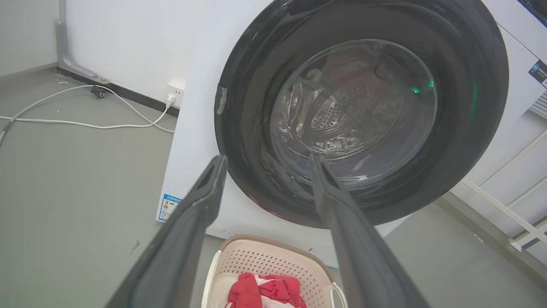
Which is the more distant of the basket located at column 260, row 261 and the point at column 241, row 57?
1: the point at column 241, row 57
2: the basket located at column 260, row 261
2

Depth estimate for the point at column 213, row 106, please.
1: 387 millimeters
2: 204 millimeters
1

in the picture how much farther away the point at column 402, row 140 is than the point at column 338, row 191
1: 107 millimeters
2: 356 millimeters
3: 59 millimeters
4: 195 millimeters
2

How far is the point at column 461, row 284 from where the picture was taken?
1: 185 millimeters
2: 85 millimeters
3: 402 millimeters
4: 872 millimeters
4

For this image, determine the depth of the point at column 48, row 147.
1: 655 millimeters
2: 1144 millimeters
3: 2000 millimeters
1

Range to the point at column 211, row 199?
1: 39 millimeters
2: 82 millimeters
2

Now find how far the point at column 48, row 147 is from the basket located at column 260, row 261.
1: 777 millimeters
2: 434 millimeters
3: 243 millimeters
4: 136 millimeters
1

